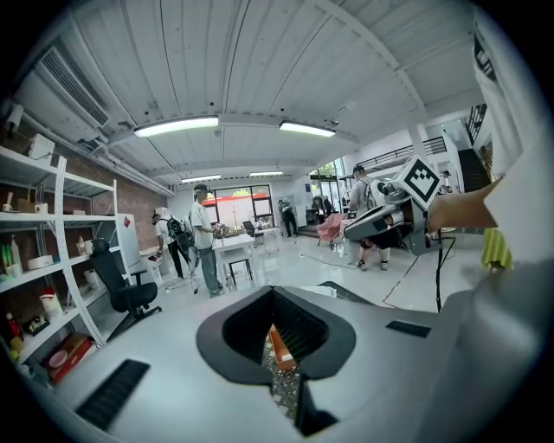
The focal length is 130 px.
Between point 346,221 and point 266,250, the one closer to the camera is point 346,221.
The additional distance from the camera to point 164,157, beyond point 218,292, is 0.61 metres.
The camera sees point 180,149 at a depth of 2.26 metres.
